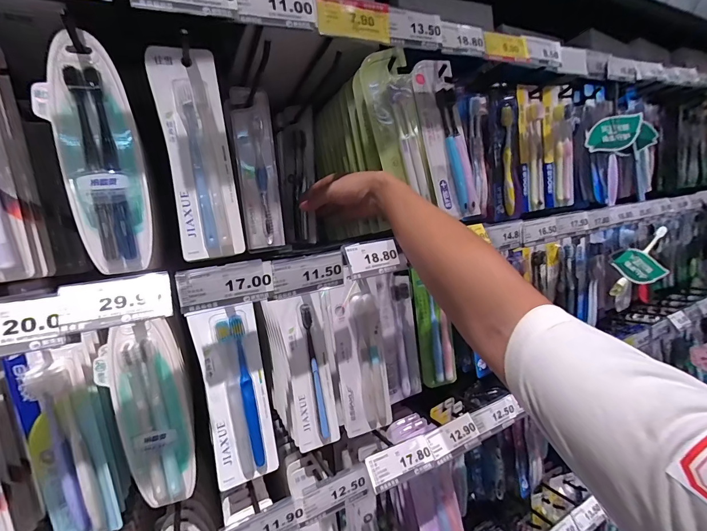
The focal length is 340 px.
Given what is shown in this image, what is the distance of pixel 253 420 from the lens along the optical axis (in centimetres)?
40.0

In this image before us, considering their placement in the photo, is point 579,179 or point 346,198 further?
point 579,179

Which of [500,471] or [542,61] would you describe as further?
[500,471]

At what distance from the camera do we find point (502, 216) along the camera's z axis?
2.061ft

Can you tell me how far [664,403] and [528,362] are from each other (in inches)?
2.95

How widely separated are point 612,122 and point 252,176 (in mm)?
671

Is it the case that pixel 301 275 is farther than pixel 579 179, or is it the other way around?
pixel 579 179

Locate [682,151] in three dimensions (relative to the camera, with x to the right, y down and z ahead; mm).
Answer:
(839, -290, 866)

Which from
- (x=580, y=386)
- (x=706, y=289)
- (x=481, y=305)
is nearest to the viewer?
(x=580, y=386)

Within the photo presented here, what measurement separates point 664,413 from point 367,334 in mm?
326

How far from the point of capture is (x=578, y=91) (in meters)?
0.679

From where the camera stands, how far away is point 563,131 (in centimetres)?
68.0

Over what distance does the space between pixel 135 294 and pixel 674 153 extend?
1.192 metres

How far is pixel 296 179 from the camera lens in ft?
2.001

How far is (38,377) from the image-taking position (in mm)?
310

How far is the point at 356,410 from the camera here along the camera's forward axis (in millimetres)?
480

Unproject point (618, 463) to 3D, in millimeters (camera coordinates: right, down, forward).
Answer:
(155, 116, 199)

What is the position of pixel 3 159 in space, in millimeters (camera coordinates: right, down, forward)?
(-320, -96, 310)

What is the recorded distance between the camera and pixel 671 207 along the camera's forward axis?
0.761 meters

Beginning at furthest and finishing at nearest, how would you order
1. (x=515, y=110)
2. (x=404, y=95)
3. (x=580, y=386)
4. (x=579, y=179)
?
(x=579, y=179) → (x=515, y=110) → (x=404, y=95) → (x=580, y=386)

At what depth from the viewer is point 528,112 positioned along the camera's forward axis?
0.633 metres

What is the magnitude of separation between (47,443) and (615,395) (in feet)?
1.596

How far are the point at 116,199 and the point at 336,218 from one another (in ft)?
1.055
